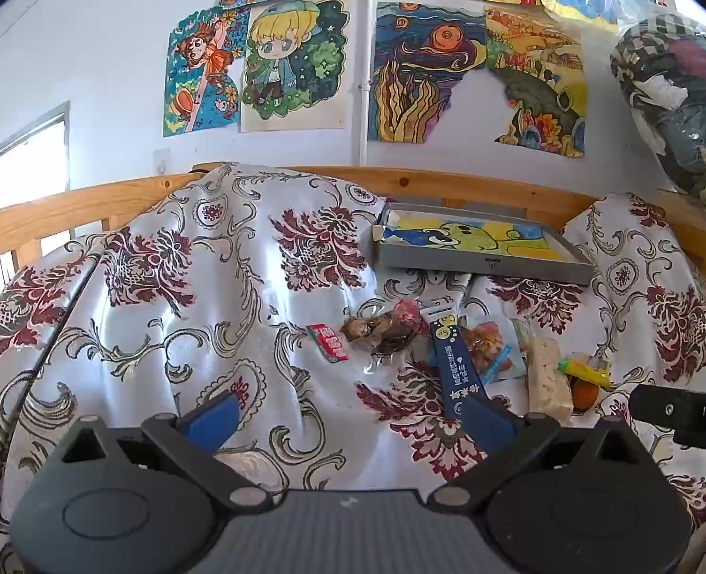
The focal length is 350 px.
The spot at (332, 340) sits 39.0 cm from the camera.
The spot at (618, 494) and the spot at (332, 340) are 35.4 cm apart.
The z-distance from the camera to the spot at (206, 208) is 50.4 cm.
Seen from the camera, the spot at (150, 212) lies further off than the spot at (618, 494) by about 40.5 cm.
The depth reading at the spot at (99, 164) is 84.3 cm.
